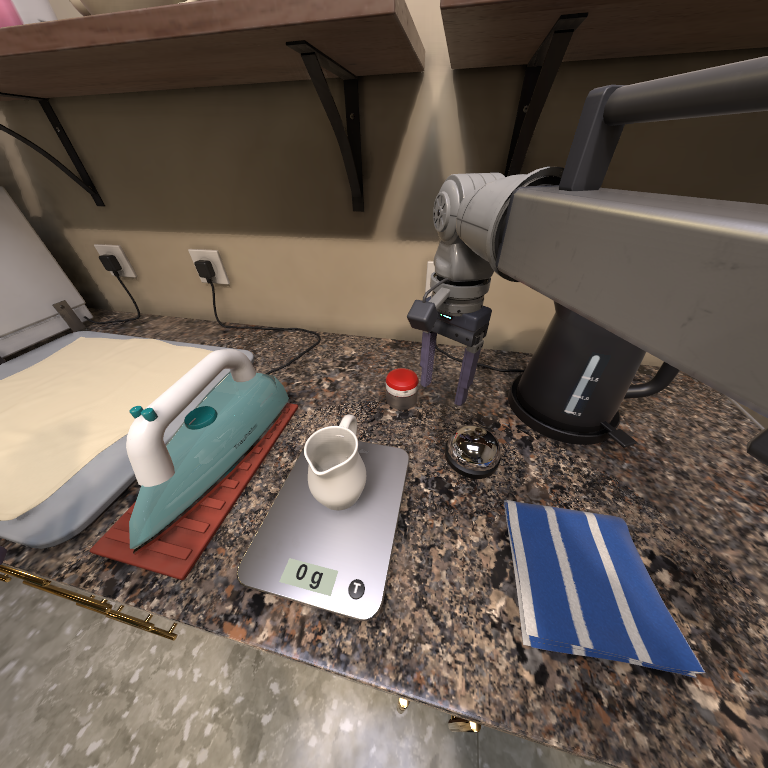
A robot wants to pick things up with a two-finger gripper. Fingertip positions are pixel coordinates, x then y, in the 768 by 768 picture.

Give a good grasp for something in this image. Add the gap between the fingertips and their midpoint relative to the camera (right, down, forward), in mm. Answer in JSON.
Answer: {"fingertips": [[299, 471], [367, 453]], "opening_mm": 84, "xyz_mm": [-60, 96, 345]}

